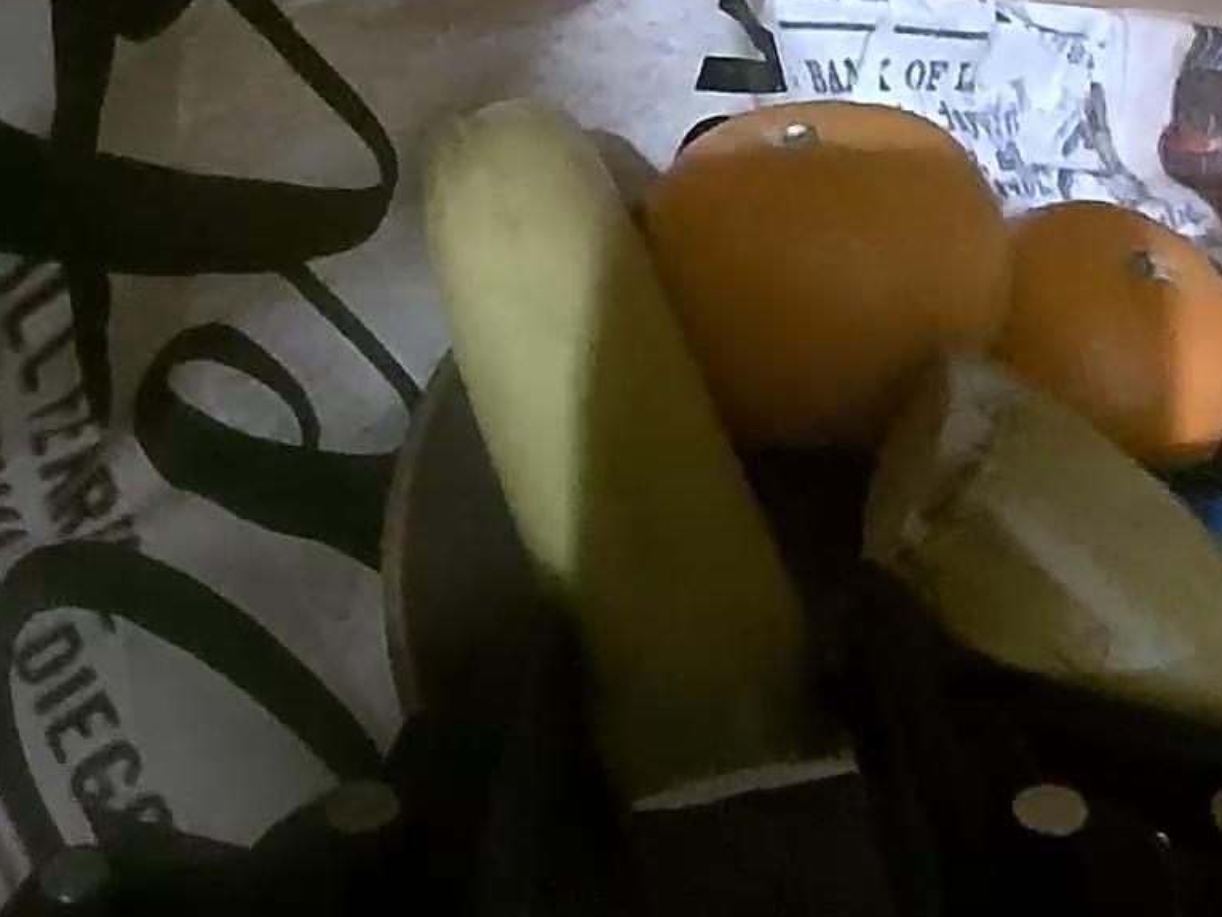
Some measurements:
Estimate the distance between the camera and the dark plate. Answer in inches. Roughly is fine. Digits only.
6
Measured side to side, is the whole banana larger than 2in? (yes/no)
No.
Find the depth of the whole banana. Answer in inches. Roughly is fine. Digits only.
5
